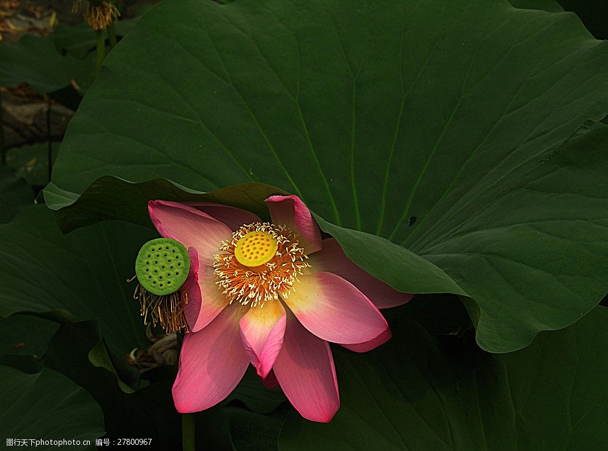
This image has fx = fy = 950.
(1) Let's figure out how wide the pink petal at (307, 373) is.
Options: 1.8 inches | 2.8 inches
Solution: 1.8 inches
(2) Can the hand, opened 0.69 inches, get around the green lotus seed pod?
Options: No | Yes
Solution: No
(3) Can you tell how far the large green lotus leaf at (242, 197) is from the camera?
Options: 31.4 inches | 19.6 inches | 50.3 inches
Solution: 31.4 inches
(4) I'd like to know the width of the pink lotus flower.
Options: 24.2 inches | 14.5 inches | 40.2 inches | 8.7 inches
Solution: 8.7 inches
(5) I want to know how far the green lotus seed pod is from the camera.
Options: 15.6 inches | 28.3 inches | 8.6 inches
Solution: 28.3 inches
(6) Say the depth of the pink lotus flower.
Options: 30.8 inches | 115.2 inches | 59.5 inches
Solution: 30.8 inches
